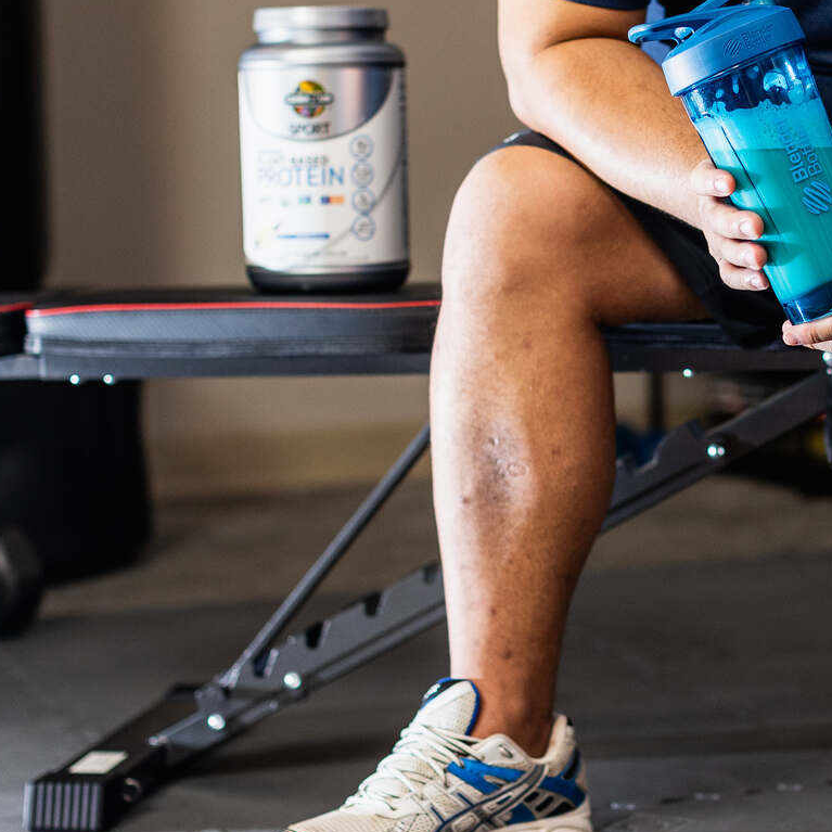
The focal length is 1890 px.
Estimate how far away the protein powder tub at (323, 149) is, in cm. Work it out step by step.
Edges: (320, 6), (327, 292)
Actual size ≈ 25.7 cm
Apparent size = √((327 - 320)² + (292 - 6)²) = 286 px
Depth = focal length · actual size / apparent size = 1890 · 25.7 / 286 = 169.8 cm
